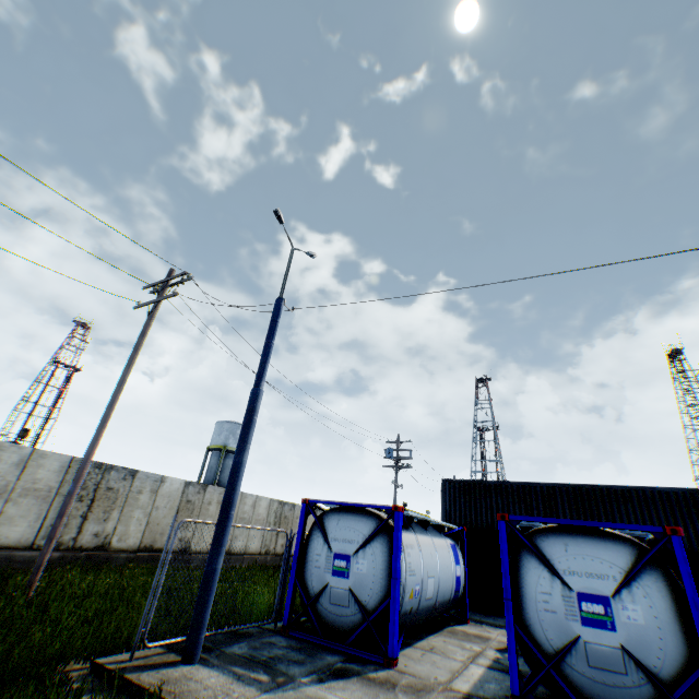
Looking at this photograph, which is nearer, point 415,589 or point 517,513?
point 415,589

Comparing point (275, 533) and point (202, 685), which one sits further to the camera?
point (275, 533)

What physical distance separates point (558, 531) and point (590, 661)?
6.43ft

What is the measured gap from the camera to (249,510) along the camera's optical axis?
762 inches

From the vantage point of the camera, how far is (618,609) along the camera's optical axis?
19.6 feet

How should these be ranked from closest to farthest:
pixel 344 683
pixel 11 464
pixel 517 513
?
pixel 344 683, pixel 11 464, pixel 517 513

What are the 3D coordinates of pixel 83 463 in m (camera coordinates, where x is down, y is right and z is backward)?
(3.01, -7.00, -9.20)

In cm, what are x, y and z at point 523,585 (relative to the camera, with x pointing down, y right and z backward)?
(462, 340, -683)

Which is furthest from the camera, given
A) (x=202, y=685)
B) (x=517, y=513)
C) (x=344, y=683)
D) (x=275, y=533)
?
(x=275, y=533)

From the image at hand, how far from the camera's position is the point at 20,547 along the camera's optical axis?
1109 cm

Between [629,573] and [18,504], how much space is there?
644 inches

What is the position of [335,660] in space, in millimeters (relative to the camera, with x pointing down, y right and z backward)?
(6279, -276, -7062)

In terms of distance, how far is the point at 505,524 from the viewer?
24.0ft

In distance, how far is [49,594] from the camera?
8.45m

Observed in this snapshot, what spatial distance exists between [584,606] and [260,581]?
11.9 m

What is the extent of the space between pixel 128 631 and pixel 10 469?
808 centimetres

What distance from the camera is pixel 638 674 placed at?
18.3 ft

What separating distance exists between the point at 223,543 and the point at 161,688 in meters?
2.29

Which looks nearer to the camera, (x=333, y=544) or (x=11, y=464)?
(x=333, y=544)

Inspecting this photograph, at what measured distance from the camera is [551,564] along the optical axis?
673 centimetres

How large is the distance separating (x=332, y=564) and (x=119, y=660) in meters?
4.43

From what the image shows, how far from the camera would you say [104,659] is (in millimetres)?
5777

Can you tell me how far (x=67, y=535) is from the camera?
39.9 feet
